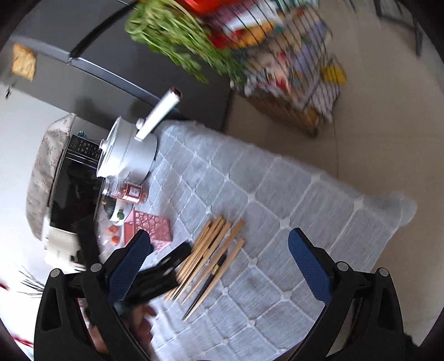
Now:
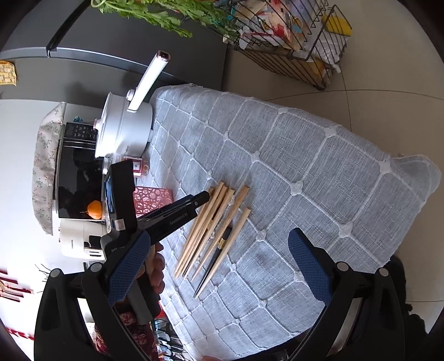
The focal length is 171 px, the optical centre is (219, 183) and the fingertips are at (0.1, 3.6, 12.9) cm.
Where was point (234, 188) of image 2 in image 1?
[231, 222]
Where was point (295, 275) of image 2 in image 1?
[282, 295]
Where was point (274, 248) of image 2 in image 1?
[263, 273]
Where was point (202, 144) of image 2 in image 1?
[204, 182]
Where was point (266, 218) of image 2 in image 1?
[258, 247]
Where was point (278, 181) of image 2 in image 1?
[270, 217]
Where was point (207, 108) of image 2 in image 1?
[211, 149]
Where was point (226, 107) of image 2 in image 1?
[229, 151]
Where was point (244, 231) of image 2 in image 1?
[238, 258]
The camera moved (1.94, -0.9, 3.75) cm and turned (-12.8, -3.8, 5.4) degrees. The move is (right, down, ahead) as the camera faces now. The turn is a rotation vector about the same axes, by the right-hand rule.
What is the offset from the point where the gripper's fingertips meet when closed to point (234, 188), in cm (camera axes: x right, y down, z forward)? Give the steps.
Match in image 1: (231, 222)
Lens distortion: small
Without the rotation = (231, 222) rotated by (12.8, 3.8, -5.4) degrees = (244, 182)
Shift in x = 244 - 234 = 10 px
Pixels from centre = 244 - 219 = 25 px
Depth = (focal length * move right - pixels from centre * move ahead) / shift = (171 * 1.94 - 25 * 3.75) / 10 = (331.74 - 93.75) / 10 = 237.99 / 10 = 23.8 cm
Right of the camera = (x - centre x) * depth / focal length = (234 - 219) * 23.8 / 171 = 2.1 cm
Down from the camera = (y - centre y) * depth / focal length = (188 - 183) * 23.8 / 171 = 0.7 cm
From the fingertips = (right, down, depth) - fingertips = (2.1, 0.7, 23.8) - (0.1, 3.6, 12.9) = (2.0, -2.9, 10.9) cm
Between the fingers? no
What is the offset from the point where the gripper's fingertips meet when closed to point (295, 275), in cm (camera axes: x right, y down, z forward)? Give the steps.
Match in image 1: (282, 295)
Lens distortion: too large to triangulate
Estimated depth ~ 15.7 cm
Right of the camera ~ 8.5 cm
Down from the camera ~ 10.2 cm
From the fingertips = (right, down, depth) - fingertips = (8.5, 10.2, 15.7) - (0.1, 3.6, 12.9) = (8.4, 6.6, 2.8) cm
Between the fingers? no
